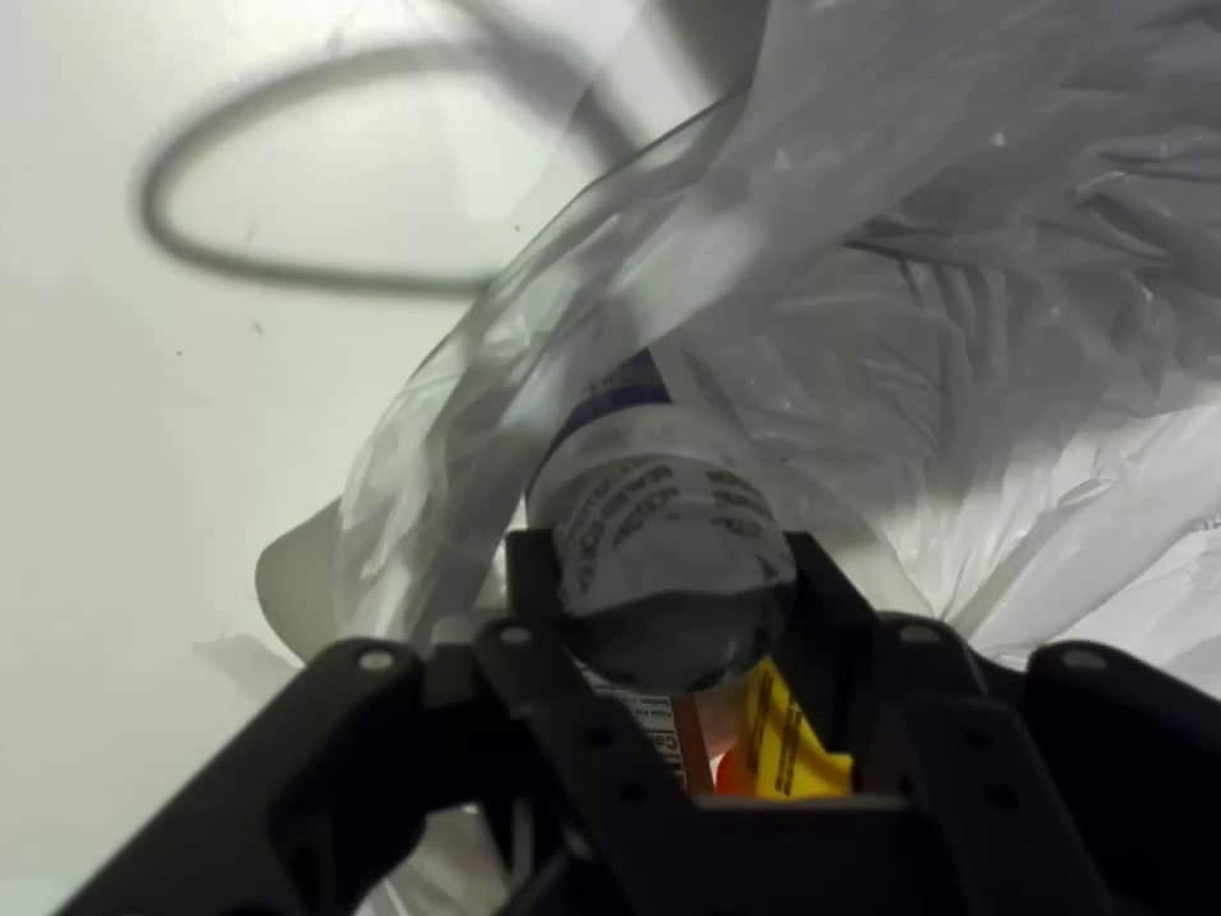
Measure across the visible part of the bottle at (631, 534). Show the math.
True span: about 3.4 cm
Edges: (559, 561), (759, 489)
Span in the image = sqrt((759 - 559)^2 + (561 - 489)^2) = 213 px
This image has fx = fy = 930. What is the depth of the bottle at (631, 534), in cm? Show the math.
Distance = focal length * true span / span in the image = 930 * 3.4 / 213 = 14.8 cm
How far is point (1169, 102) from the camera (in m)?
0.184
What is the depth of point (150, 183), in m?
0.208
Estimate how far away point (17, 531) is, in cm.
25.9
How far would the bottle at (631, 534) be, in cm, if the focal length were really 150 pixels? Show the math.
Distance = focal length * true span / span in the image = 150 * 3.4 / 213 = 2.4 cm
